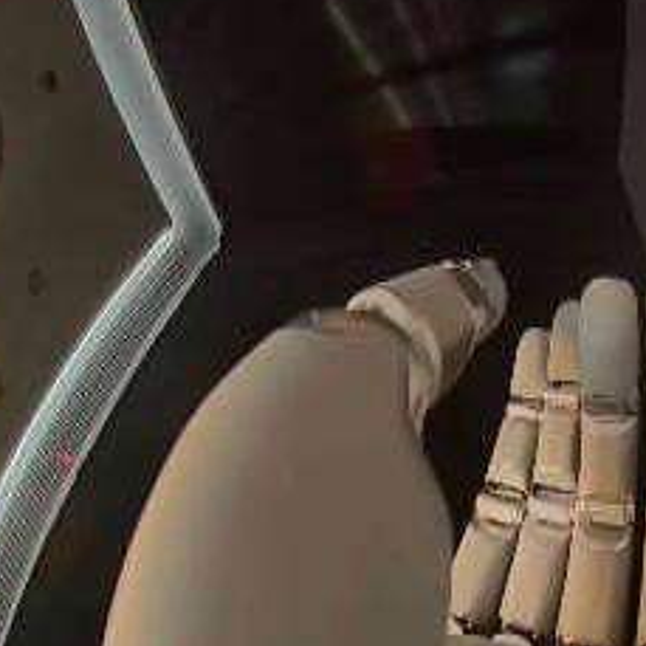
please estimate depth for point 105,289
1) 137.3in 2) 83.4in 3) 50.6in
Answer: 3
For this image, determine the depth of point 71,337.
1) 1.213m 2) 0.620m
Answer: 1
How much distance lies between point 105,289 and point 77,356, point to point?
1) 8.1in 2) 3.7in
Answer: 1
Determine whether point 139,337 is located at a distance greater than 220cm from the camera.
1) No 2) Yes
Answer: 1
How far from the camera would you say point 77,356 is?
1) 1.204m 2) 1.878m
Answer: 1
